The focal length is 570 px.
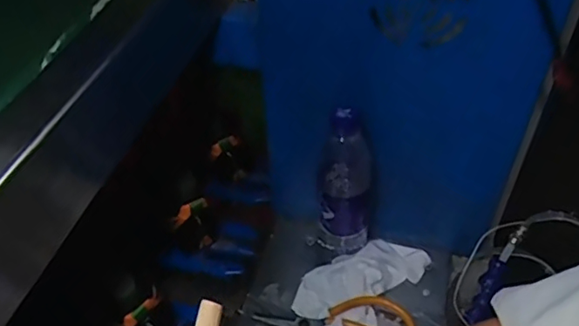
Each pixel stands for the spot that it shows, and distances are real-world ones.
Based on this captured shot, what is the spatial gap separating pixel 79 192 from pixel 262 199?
273mm

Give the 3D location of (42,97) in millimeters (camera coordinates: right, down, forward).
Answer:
(-159, -42, 365)

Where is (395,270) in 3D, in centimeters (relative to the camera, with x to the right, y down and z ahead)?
(13.6, 13.8, 72.9)

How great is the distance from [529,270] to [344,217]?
0.781 ft

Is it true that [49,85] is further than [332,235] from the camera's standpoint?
No

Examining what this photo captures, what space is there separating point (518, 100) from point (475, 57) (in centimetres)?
7.0

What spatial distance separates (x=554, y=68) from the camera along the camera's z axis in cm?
53.2

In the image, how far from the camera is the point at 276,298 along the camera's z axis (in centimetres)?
70.2

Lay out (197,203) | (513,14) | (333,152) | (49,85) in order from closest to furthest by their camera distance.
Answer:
1. (49,85)
2. (513,14)
3. (333,152)
4. (197,203)

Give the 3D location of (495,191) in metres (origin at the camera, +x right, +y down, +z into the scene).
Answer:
(0.278, 0.038, 0.765)

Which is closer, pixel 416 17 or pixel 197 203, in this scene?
pixel 416 17

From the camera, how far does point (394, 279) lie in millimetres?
721

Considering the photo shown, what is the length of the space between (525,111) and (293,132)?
264 mm

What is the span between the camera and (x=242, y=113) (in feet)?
2.441

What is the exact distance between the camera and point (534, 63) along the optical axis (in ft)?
1.843

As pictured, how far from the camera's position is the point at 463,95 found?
0.685 meters

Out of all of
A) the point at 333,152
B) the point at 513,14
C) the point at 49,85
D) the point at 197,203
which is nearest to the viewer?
the point at 49,85

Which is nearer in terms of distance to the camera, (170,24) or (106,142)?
(170,24)

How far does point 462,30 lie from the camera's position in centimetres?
56.9

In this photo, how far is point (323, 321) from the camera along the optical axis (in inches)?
26.19

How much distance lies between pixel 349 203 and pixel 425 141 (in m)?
0.141

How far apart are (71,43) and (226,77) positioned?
0.995ft

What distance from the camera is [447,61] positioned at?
63.0 cm
